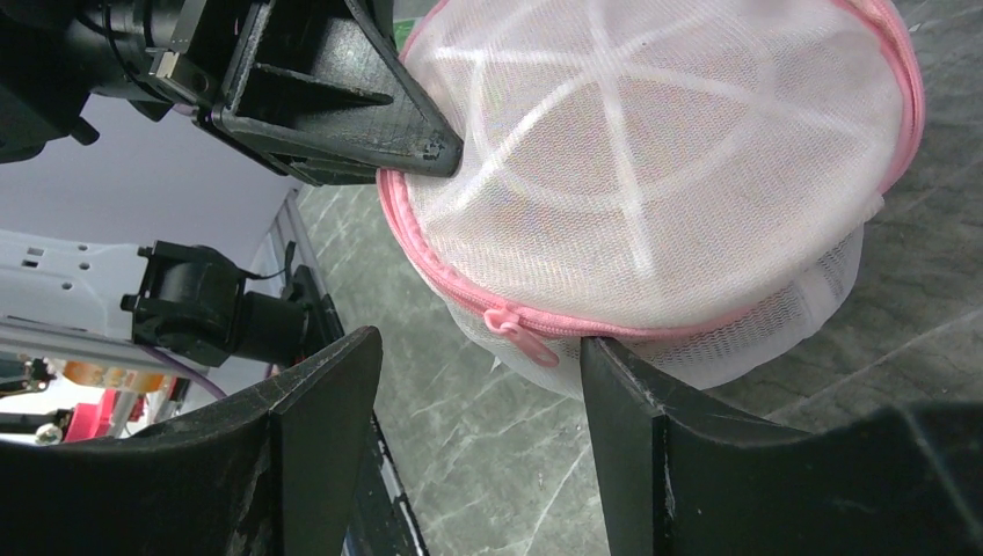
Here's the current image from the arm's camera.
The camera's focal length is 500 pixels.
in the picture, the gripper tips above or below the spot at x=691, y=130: below
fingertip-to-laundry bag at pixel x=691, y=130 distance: 3.3 inches
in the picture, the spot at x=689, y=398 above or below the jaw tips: below
